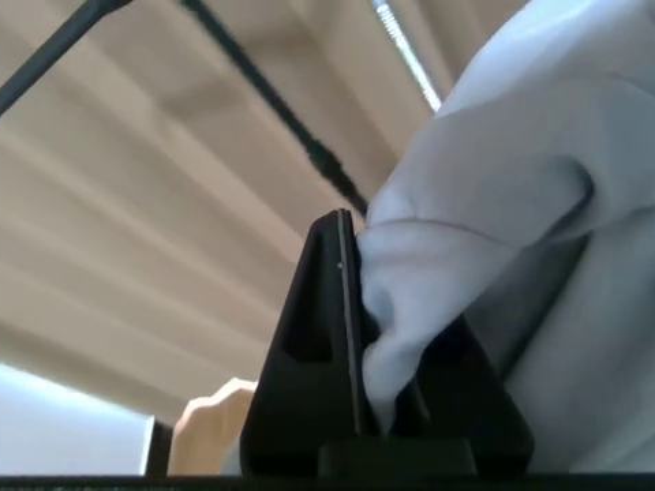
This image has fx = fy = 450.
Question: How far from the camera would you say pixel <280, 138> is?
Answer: 0.871 m

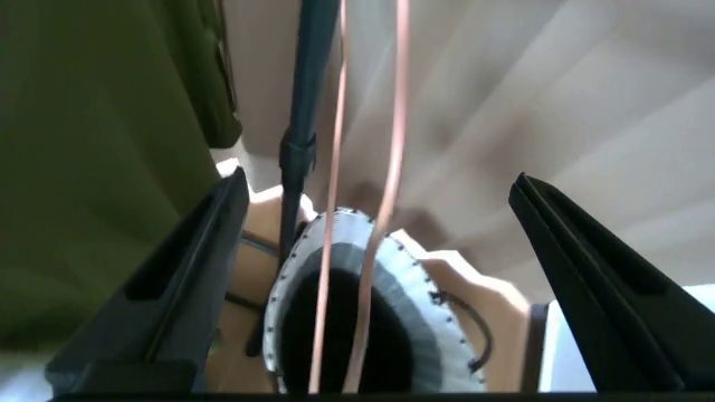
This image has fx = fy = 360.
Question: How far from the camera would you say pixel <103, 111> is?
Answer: 0.263 m

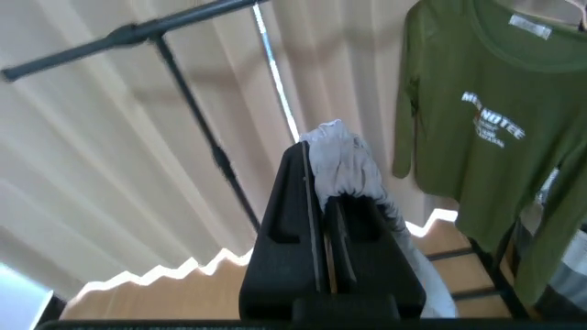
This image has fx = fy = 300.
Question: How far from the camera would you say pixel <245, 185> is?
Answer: 1.075 m

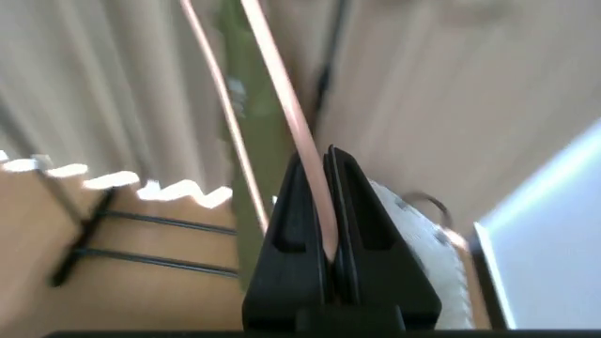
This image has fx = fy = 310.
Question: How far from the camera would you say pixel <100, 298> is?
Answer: 0.967 m

